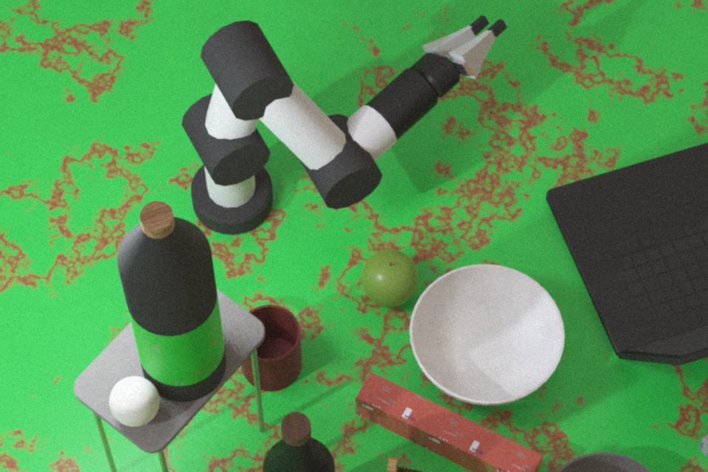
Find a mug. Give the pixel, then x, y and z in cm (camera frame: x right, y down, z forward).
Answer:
(276, 349), at (-9.2, 13.7, 218.0)

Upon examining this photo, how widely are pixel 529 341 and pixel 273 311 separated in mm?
310

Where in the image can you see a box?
[441,429]

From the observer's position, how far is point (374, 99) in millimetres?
2173

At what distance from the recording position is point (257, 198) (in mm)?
2246

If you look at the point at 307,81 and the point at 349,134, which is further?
the point at 307,81

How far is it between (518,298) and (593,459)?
22.6 centimetres

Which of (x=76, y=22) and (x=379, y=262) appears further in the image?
(x=76, y=22)

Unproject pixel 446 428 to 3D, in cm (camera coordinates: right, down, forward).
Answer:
(10.6, 22.1, 208.4)

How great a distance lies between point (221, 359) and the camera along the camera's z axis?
1.852 meters

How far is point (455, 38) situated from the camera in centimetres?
223.0

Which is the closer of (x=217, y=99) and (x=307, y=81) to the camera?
(x=217, y=99)

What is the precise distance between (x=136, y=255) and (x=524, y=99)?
84.3 cm

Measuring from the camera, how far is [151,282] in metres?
1.659

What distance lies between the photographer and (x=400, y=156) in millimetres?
2316

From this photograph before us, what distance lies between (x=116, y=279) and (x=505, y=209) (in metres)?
0.492

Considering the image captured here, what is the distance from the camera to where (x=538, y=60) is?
238.8 centimetres

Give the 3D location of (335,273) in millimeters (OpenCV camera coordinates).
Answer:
(-23, 46, 2235)

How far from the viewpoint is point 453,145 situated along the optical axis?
2325mm
